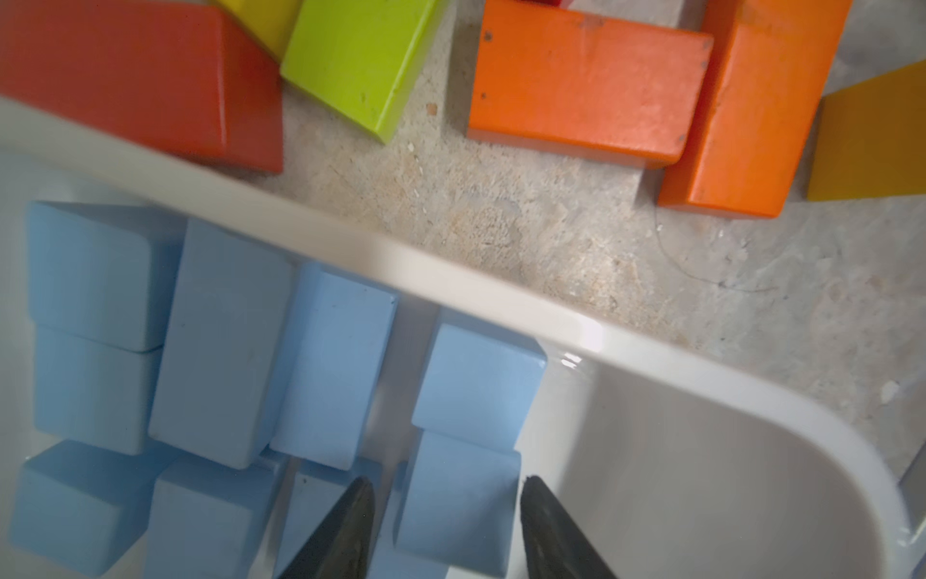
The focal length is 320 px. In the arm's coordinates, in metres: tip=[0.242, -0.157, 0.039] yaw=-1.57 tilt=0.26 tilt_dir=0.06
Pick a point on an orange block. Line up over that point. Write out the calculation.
Orange block: at (586, 85)
Going straight down, the gripper lands at: (450, 487)
Gap right in the picture: about 0.037 m
Gap up in the picture: about 0.105 m
Picture right, in the arm's axes = (cos(yaw), sin(yaw)) = (cos(-1.57), sin(-1.57)) = (0.001, -1.000)
Picture up, in the arm's axes = (-sin(yaw), cos(yaw)) = (1.000, 0.001)
Move = gap right * picture right + gap up * picture up = 0.037 * (0.001, -1.000) + 0.105 * (1.000, 0.001) = (0.105, -0.037) m
Target = tip + move = (0.242, -0.157) + (0.105, -0.037) = (0.347, -0.194) m
Distance to move = sqrt(0.105^2 + (-0.037)^2) = 0.111 m
Lined up before the move (within 0.02 m)? 0.111 >= 0.02, so no
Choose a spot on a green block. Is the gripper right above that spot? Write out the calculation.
Green block: at (358, 43)
Going straight down, the gripper lands at: (450, 487)
Gap right in the picture: about -0.024 m
Gap up in the picture: about 0.115 m
Picture right, in the arm's axes = (cos(yaw), sin(yaw)) = (cos(-1.57), sin(-1.57)) = (0.001, -1.000)
Picture up, in the arm's axes = (-sin(yaw), cos(yaw)) = (1.000, 0.001)
Move = gap right * picture right + gap up * picture up = -0.024 * (0.001, -1.000) + 0.115 * (1.000, 0.001) = (0.115, 0.024) m
Target = tip + move = (0.242, -0.157) + (0.115, 0.024) = (0.357, -0.133) m
Distance to move = sqrt(0.115^2 + 0.024^2) = 0.117 m
Lined up (within 0.02 m)? 0.117 >= 0.02, so no
